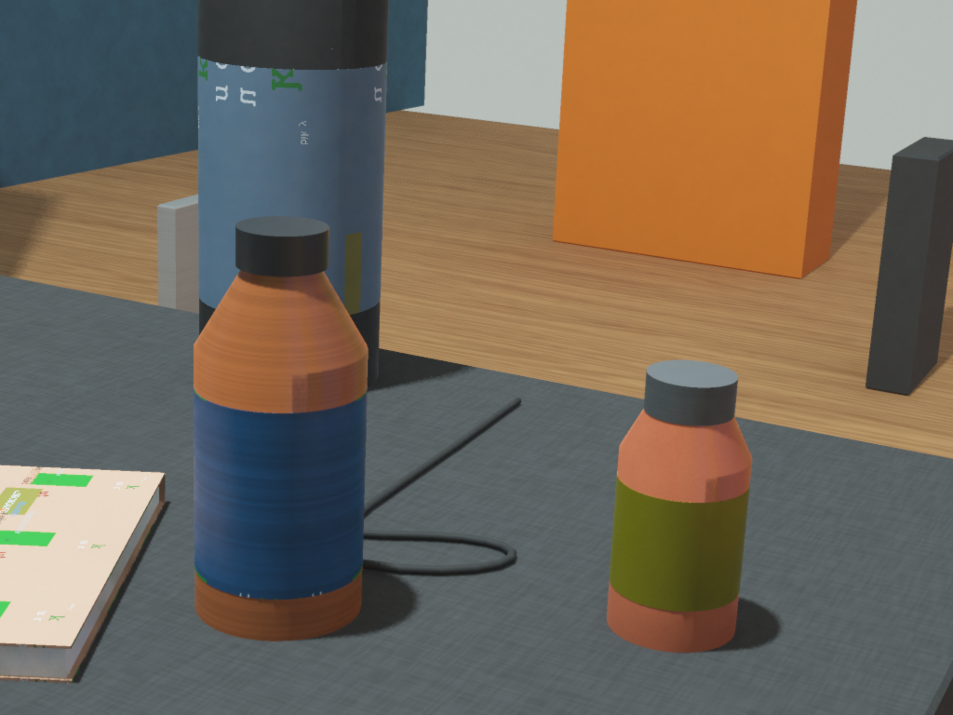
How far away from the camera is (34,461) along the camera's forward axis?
68.9 cm

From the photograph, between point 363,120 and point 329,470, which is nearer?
point 329,470

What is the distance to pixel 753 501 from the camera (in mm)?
682

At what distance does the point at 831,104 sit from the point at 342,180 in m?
3.024

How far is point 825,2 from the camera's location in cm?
347.3

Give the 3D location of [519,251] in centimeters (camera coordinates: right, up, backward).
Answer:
(9.9, 24.1, -378.2)

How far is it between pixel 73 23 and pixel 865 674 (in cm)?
407.3

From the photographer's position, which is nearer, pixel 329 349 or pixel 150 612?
pixel 329 349

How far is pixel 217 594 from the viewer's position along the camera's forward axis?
0.545 metres

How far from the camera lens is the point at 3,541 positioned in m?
0.579

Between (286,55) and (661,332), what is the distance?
249.5 cm

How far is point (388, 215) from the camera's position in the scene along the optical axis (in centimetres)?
409.4

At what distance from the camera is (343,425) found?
53.3 centimetres

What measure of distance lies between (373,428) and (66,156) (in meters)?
3.825

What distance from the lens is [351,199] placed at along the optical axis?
2.499ft

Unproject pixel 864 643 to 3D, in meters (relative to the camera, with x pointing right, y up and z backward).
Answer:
(0.131, -0.097, -0.561)

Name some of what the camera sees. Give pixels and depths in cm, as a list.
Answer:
- bottle [279,442]: 52.3 cm

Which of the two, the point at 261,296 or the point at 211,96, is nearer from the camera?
the point at 261,296
